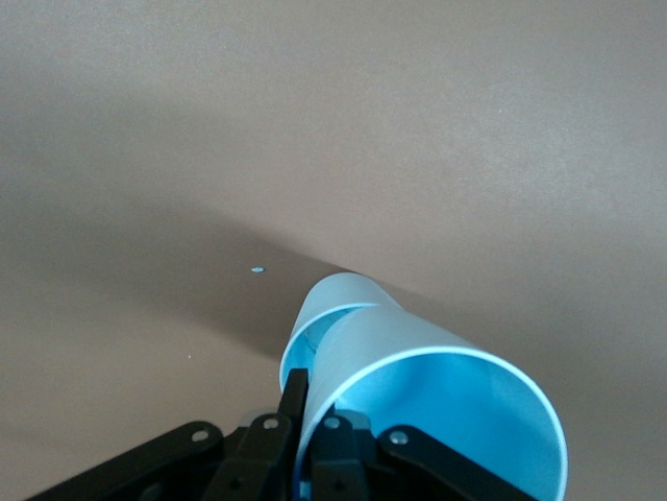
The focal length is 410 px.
<question>What's the range from the camera to the cup at pixel column 438, row 391 in cm? Just the number.</question>
<answer>18.5</answer>
<question>What's the range from the camera to the surface at column 609, row 217 in cm? Just the number.</question>
<answer>26.0</answer>
<question>What's the range from the camera to the surface at column 643, row 315 in cm? Just the number.</question>
<answer>28.2</answer>
